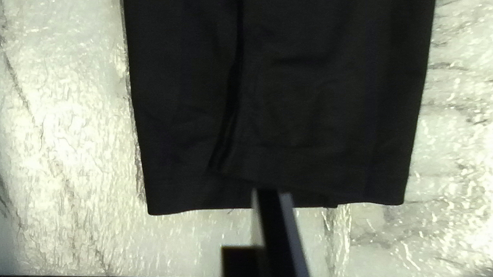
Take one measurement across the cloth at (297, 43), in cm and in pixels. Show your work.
True size ≈ 19.9 cm
Edges: (127, 43), (428, 43)
Apparent size = 428 - 127 = 301 px
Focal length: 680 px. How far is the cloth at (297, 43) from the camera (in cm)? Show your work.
Depth = focal length · true size / apparent size = 680 · 19.9 / 301 = 45.0 cm
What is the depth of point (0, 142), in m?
0.496
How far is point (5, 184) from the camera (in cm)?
50.7
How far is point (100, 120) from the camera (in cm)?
48.4
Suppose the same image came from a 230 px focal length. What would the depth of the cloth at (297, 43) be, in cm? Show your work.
Depth = focal length · true size / apparent size = 230 · 19.9 / 301 = 15.2 cm
